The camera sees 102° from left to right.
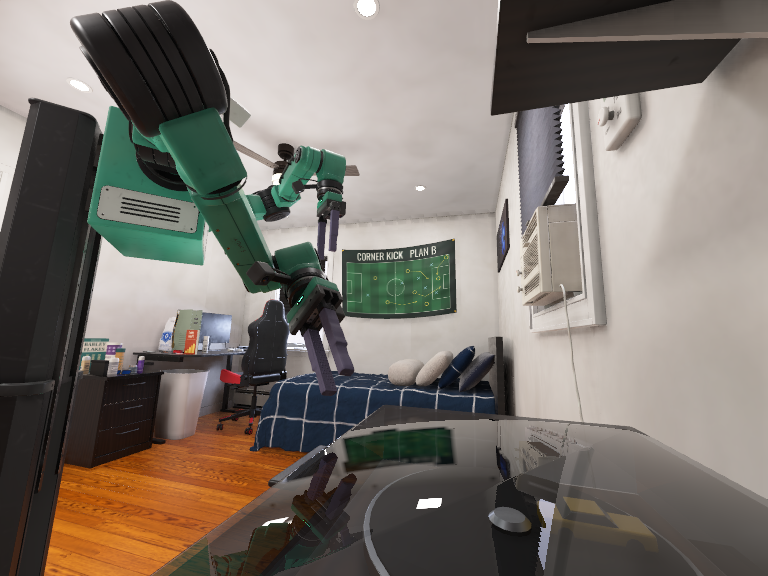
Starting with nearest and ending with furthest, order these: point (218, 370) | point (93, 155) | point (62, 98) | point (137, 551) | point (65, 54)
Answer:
point (93, 155), point (137, 551), point (65, 54), point (62, 98), point (218, 370)

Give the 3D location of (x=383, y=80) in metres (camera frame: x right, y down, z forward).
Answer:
(-0.003, -1.210, 1.810)

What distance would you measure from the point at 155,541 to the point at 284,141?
2520 mm

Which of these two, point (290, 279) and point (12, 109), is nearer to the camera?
point (290, 279)

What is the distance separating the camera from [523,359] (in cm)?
182.7

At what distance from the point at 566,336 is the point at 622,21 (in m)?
0.88

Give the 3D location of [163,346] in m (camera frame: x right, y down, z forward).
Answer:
(-2.184, 0.579, 3.073)

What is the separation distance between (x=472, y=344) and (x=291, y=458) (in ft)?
6.90

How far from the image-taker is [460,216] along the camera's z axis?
12.168ft

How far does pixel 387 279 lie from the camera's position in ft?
12.43

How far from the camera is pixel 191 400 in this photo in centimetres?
288.4

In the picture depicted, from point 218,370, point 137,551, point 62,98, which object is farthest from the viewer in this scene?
point 218,370

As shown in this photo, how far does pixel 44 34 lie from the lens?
62.46 inches

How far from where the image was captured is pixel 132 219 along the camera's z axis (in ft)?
1.69

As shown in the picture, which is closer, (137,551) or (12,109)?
(137,551)

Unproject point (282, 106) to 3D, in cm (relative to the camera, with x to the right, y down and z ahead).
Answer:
(-66.7, -119.3, 203.9)

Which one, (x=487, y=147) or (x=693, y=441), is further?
(x=487, y=147)

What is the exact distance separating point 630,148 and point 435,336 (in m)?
3.09

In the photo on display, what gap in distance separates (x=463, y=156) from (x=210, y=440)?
130.54 inches

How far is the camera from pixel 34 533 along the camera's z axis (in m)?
0.49

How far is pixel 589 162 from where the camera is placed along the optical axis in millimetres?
756

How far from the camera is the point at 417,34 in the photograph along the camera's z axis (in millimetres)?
1531

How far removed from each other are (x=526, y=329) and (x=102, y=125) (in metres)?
3.24
